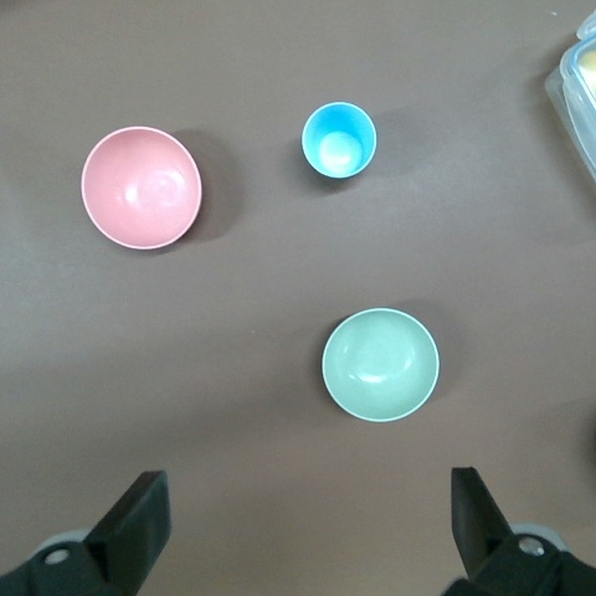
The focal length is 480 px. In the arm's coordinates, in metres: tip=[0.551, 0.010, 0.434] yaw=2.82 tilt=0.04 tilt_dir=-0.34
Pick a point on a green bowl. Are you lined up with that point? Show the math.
Green bowl: pixel (380, 365)
Where the gripper would land: (345, 307)
Error right in the picture ≈ 0.043 m
Error up in the picture ≈ -0.073 m
Picture right, in the arm's axes = (cos(yaw), sin(yaw)) = (cos(2.82), sin(2.82)) = (-0.949, 0.316)
Picture up, in the arm's axes = (-sin(yaw), cos(yaw)) = (-0.316, -0.949)
Move = error right * picture right + error up * picture up = 0.043 * (-0.949, 0.316) + (-0.073) * (-0.316, -0.949) = (-0.018, 0.083) m
Target = tip + move = (0.551, 0.010) + (-0.018, 0.083) = (0.533, 0.093) m
Distance to move = sqrt((-0.018)^2 + 0.083^2) = 0.085 m
Lined up (within 0.02 m)? 0.085 >= 0.02, so no
